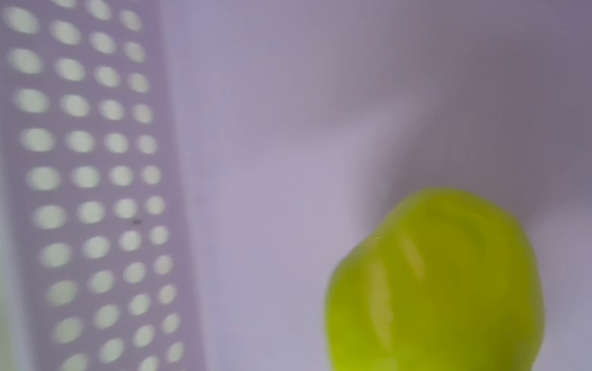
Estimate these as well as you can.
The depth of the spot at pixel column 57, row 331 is 16.7 cm.
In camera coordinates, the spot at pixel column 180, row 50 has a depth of 21.2 cm.
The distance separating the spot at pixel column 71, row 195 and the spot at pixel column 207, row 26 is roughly 9.9 cm.
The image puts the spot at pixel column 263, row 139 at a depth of 18.9 cm.
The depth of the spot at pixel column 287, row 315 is 18.7 cm.
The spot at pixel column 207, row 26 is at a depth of 20.3 cm.
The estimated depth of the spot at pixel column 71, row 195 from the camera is 17.7 cm.
